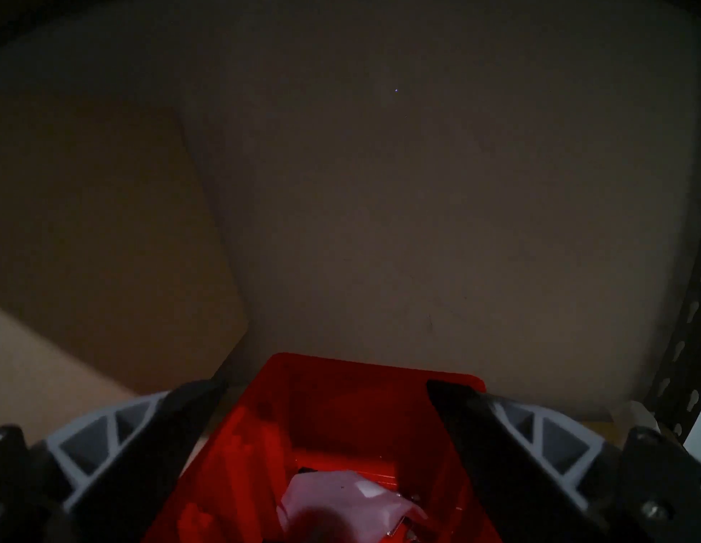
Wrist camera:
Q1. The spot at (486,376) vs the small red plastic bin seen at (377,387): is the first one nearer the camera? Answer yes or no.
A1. no

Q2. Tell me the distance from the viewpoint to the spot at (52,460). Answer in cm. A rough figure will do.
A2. 6 centimeters

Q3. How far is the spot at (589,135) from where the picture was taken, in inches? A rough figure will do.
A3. 10 inches

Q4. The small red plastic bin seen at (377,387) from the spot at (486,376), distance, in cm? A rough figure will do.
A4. 19 centimeters

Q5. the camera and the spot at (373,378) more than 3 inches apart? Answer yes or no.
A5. yes

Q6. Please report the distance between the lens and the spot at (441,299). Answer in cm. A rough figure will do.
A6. 30 centimeters

